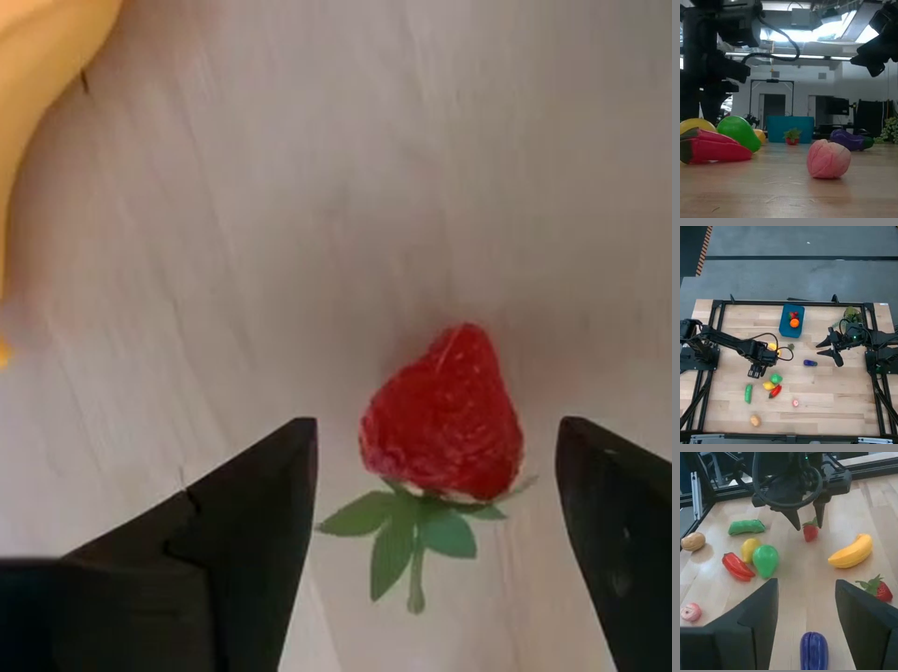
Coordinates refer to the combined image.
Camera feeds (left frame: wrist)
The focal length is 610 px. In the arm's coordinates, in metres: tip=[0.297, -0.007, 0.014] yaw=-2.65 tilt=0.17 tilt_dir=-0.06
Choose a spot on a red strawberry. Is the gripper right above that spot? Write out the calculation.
Red strawberry: at (441, 415)
Spot straight below the gripper: (442, 447)
Error right in the image ≈ 0.000 m
Error up in the image ≈ 0.008 m
Image right, in the arm's axes = (cos(yaw), sin(yaw)) = (cos(-2.65), sin(-2.65)) = (-0.882, -0.472)
Image up, in the arm's axes = (-sin(yaw), cos(yaw)) = (0.472, -0.882)
Move = error right * image right + error up * image up = 0.000 * (-0.882, -0.472) + 0.008 * (0.472, -0.882) = (0.004, -0.007) m
Target = tip + move = (0.297, -0.007) + (0.004, -0.007) = (0.301, -0.014) m
Length of the move = sqrt(0.004^2 + (-0.007)^2) = 0.008 m
Lined up (within 0.02 m)? 0.008 < 0.02, so yes
